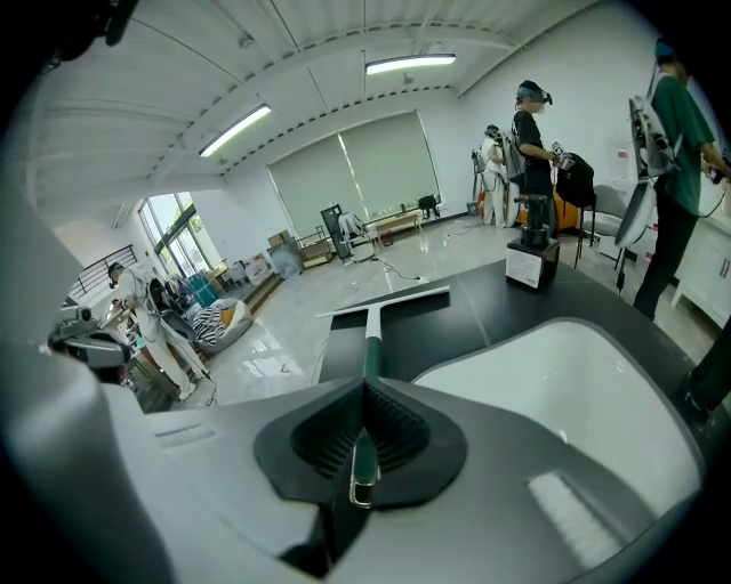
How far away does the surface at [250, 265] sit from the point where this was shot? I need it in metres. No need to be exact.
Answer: 3.7
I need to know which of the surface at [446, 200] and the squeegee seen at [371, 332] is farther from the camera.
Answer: surface at [446, 200]
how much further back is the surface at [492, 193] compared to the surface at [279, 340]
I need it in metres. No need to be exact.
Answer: 0.3
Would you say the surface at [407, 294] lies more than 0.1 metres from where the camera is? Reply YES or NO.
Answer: YES
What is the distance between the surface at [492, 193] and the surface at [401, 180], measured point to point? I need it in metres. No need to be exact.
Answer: 2.0
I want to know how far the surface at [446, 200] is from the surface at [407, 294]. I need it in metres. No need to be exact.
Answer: 4.3
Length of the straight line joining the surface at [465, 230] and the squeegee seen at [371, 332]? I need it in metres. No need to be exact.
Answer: 3.3
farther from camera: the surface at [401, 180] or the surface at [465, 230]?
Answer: surface at [401, 180]
